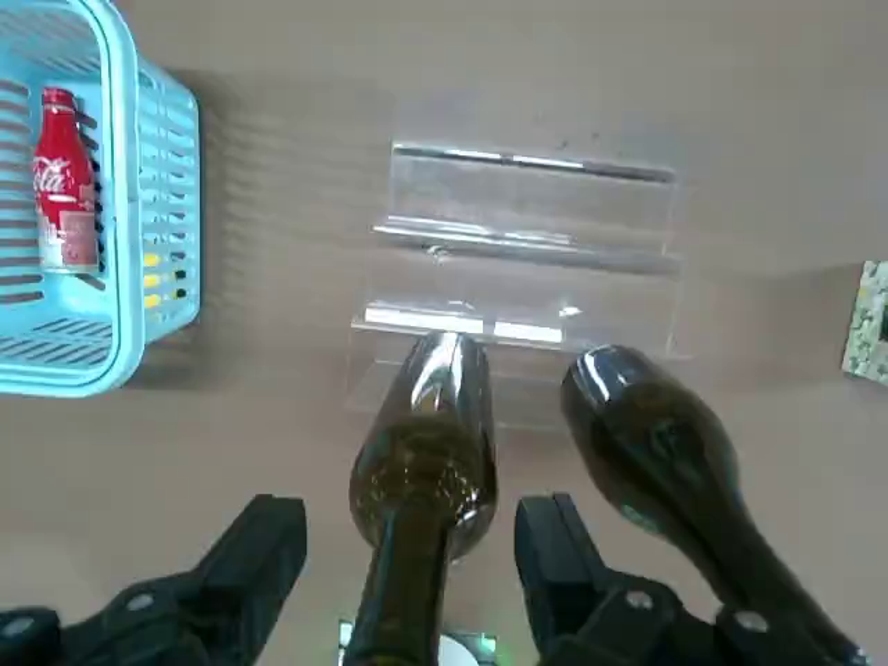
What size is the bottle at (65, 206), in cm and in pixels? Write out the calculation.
Real size ≈ 18.4 cm
Opposite edges: (60, 88), (68, 273)
Apparent size = √((68 - 60)² + (273 - 88)²) = 185 px
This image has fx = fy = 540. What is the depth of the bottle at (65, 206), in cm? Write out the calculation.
Distance = focal length × real size / apparent size = 540 × 18.4 / 185 = 53.7 cm
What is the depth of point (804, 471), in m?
0.607
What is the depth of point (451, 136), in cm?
55.5
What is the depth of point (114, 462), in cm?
64.6
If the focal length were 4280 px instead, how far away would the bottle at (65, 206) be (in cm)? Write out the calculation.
Distance = focal length × real size / apparent size = 4280 × 18.4 / 185 = 425.7 cm
